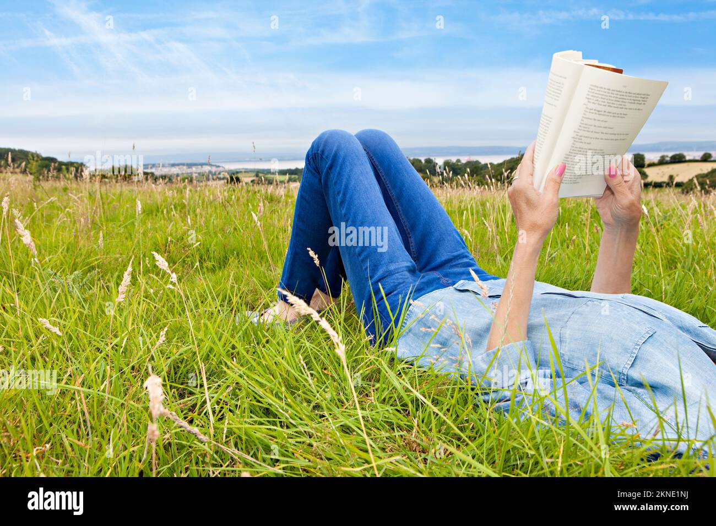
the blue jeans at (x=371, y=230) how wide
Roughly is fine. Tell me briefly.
381 mm, roughly.
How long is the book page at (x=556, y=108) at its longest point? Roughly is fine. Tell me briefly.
Somewhere around 199 mm.
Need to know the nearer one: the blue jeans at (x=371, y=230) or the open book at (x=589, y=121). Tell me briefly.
the open book
